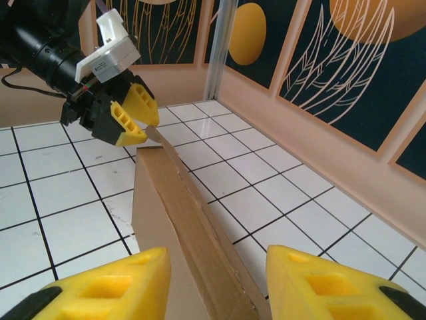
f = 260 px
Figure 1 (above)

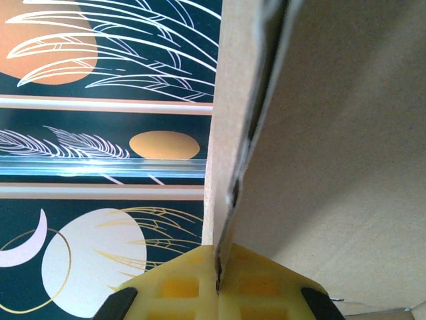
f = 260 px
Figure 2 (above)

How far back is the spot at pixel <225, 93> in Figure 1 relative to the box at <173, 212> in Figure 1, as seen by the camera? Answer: Around 67.3 cm deeper.
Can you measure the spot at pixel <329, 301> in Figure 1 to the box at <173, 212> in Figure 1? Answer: Roughly 22.7 cm in a straight line.
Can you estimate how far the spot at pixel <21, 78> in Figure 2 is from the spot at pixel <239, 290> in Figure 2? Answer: They're about 54.4 cm apart.
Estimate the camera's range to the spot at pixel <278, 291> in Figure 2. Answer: The depth is 6.3 cm.
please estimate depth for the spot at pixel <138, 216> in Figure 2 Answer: Maybe 71.0 cm.
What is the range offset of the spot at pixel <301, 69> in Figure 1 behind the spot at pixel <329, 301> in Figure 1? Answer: Estimated 63.8 cm.
